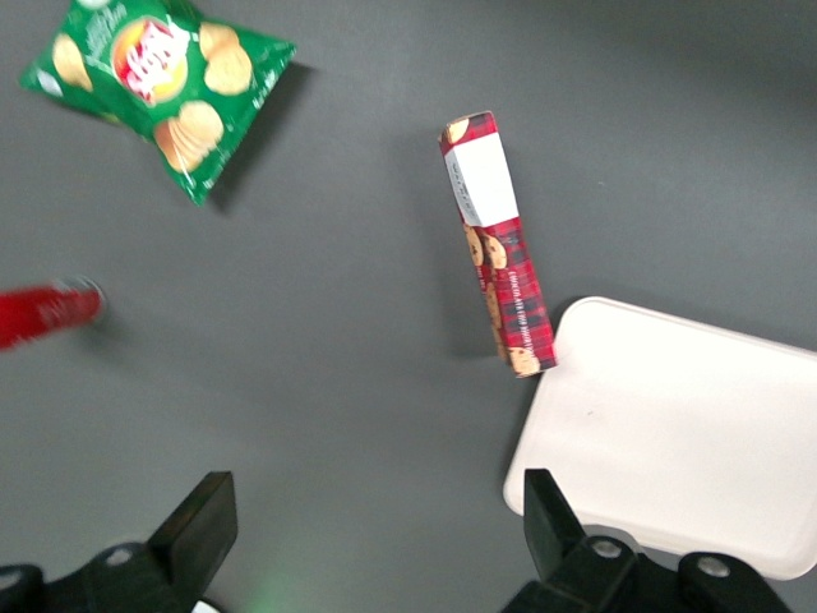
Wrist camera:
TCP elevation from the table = 377 millimeters
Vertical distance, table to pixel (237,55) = 60 millimeters
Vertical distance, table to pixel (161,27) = 74 millimeters
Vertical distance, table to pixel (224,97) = 60 millimeters
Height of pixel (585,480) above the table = 0 millimeters
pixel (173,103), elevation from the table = 72 millimeters
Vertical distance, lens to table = 526 millimeters
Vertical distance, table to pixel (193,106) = 68 millimeters
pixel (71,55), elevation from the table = 66 millimeters
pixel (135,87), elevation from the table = 77 millimeters
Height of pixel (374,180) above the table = 0 millimeters
